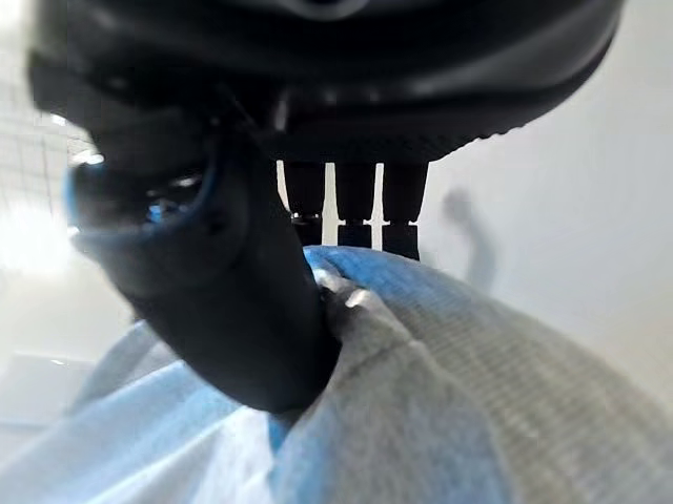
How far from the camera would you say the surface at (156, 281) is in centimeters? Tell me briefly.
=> 5.5 cm from the camera.
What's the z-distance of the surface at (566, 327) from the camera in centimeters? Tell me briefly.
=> Around 17.9 cm.
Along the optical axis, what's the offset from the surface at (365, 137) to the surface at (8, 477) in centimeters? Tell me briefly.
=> The gap is 8.3 cm.
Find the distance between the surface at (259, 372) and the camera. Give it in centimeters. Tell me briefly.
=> 7.1 cm, roughly.
